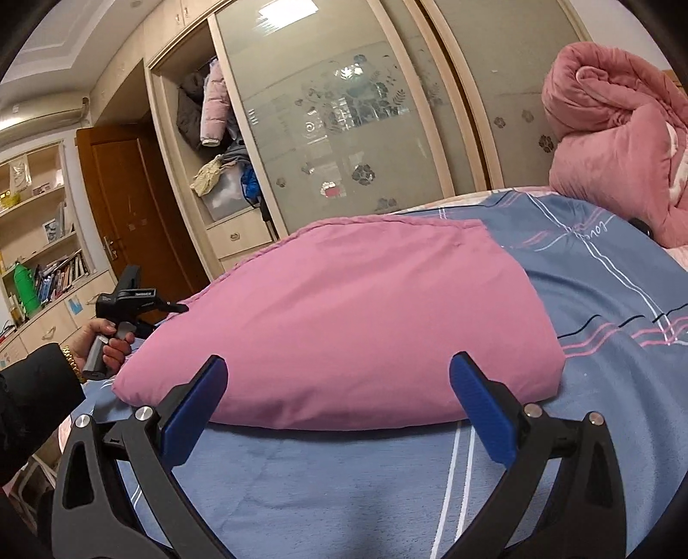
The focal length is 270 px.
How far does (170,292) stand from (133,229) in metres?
0.640

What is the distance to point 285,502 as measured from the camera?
15.5cm

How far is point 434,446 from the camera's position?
0.564 ft

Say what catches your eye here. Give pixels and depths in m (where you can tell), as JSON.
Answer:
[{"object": "wardrobe", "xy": [344, 121], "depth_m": 0.952}, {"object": "bed cover", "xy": [323, 486], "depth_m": 0.165}, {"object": "pink garment", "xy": [344, 318]}, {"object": "quilt", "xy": [619, 129]}]

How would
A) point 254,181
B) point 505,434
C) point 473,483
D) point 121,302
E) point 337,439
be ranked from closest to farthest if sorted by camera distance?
point 505,434
point 473,483
point 337,439
point 121,302
point 254,181

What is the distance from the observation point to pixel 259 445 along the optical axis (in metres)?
0.220

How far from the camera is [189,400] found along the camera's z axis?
7.6cm

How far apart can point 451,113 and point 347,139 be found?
450mm

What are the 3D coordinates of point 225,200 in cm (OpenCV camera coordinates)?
(-64.7, -44.9, 134.1)

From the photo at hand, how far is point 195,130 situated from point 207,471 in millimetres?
1607

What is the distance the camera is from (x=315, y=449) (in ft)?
0.667

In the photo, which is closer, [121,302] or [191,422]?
[191,422]

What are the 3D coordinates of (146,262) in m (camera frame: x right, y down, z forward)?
(-1.589, -0.151, 1.736)

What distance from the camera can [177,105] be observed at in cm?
117.4

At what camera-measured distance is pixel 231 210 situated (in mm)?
1362

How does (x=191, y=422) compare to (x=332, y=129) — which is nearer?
(x=191, y=422)

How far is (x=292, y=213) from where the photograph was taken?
47.12 inches

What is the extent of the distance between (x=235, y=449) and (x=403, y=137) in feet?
3.580
